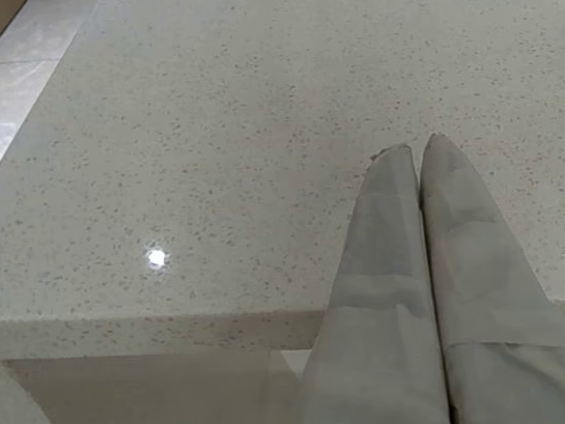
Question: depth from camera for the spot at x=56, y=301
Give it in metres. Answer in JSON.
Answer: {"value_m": 0.374}

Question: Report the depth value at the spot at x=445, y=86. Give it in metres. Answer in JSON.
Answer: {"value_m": 0.508}

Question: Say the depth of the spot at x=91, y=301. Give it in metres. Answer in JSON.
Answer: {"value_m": 0.372}

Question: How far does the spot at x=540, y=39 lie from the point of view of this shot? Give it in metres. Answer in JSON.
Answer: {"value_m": 0.546}

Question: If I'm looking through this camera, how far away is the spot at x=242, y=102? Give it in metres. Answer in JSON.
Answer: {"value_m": 0.511}

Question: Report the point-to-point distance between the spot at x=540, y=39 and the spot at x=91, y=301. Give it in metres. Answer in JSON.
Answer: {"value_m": 0.410}

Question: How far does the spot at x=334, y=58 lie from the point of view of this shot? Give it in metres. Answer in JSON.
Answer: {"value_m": 0.550}

